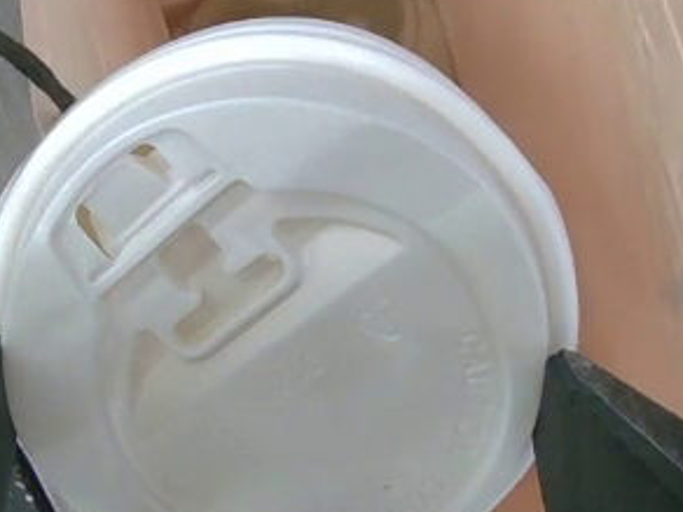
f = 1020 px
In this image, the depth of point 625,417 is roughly 0.113 m.
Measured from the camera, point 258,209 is 0.135 m away.
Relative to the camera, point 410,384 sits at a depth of 0.143 m.
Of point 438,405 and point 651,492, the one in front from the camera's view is point 651,492.
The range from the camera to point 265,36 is 0.131 m.
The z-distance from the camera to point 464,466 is 0.147 m.
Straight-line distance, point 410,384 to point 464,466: 0.015 m.
